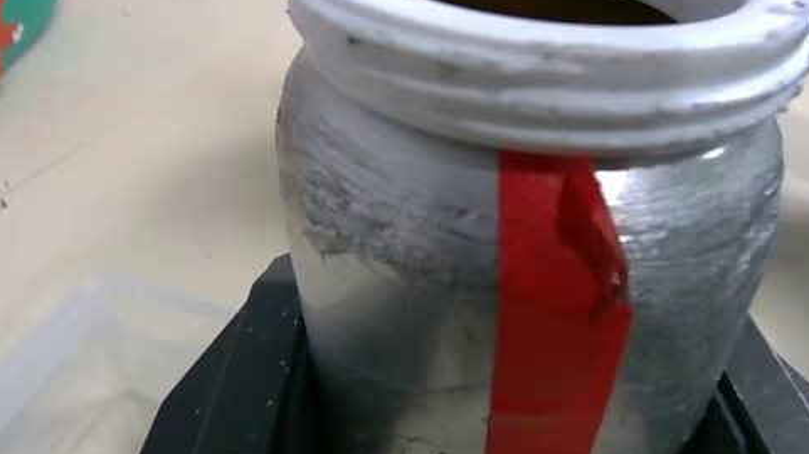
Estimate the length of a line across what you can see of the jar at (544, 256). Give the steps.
Physical size ≈ 4.3 cm
Edges: (293, 256), (767, 256)
Size in pixels = 767 - 293 = 474 px
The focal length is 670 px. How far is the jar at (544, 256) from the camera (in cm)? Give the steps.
Depth = focal length * physical size / size in pixels = 670 * 4.3 / 474 = 6.1 cm
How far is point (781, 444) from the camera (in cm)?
5.8
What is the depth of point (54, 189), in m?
0.315
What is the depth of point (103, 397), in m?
0.224
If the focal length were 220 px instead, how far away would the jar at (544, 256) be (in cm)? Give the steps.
Depth = focal length * physical size / size in pixels = 220 * 4.3 / 474 = 2.0 cm
